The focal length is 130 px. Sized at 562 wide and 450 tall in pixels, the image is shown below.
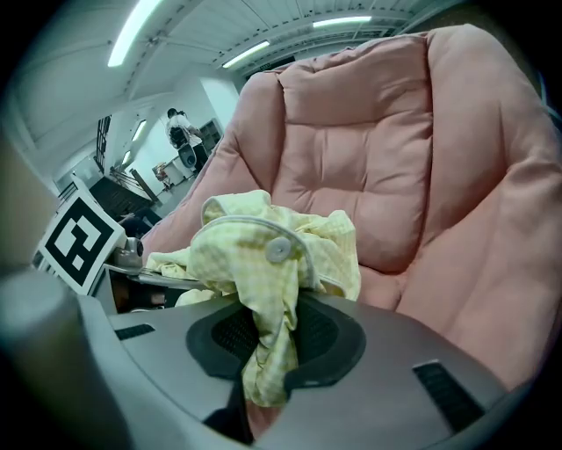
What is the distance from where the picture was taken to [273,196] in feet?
1.151

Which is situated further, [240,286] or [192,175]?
[192,175]

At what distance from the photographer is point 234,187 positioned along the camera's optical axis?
31.8 centimetres

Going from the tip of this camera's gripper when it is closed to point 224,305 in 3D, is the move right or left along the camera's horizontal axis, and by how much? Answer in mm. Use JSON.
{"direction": "left", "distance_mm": 27}

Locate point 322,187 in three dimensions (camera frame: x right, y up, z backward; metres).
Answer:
(0.098, 0.082, -0.292)

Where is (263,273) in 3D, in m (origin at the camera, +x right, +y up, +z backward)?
(-0.011, -0.034, -0.086)

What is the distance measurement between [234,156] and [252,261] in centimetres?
33.0

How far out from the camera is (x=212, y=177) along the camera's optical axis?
308mm

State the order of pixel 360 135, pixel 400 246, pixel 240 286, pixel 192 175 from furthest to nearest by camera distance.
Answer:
1. pixel 192 175
2. pixel 360 135
3. pixel 400 246
4. pixel 240 286

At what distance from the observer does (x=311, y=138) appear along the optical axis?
0.277 metres

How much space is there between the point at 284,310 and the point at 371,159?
27.0cm

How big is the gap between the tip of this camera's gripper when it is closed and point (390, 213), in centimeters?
20.9

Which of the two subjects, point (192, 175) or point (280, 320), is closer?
point (280, 320)

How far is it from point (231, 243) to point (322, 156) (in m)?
0.279

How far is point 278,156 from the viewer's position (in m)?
0.334

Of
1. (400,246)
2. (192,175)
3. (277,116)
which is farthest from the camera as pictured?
(192,175)

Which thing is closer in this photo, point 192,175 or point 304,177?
point 304,177

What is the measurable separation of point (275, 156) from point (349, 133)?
0.617ft

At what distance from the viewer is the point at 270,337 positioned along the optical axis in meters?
0.084

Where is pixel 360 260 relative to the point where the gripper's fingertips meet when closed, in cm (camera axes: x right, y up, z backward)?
(16.7, -2.2, -13.0)

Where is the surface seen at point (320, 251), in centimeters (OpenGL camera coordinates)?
(3.3, -2.3, -10.3)

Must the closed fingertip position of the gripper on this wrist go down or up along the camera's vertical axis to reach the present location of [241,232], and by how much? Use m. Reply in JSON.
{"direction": "up", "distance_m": 0.047}

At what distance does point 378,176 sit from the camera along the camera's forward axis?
193 mm

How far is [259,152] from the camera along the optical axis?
32.3cm

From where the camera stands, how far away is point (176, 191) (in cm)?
332.4
